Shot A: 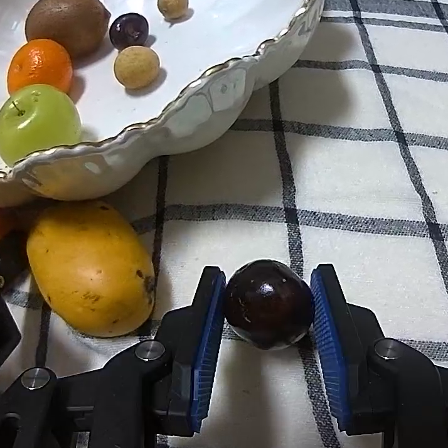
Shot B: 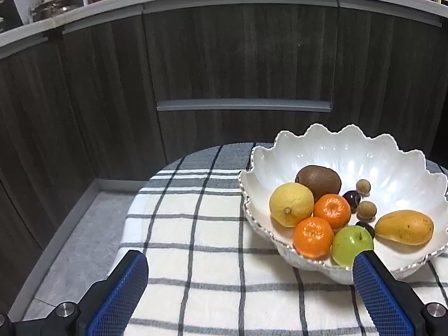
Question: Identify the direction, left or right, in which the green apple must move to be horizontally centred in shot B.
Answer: Left.

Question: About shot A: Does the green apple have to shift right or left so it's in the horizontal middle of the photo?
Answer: Right.

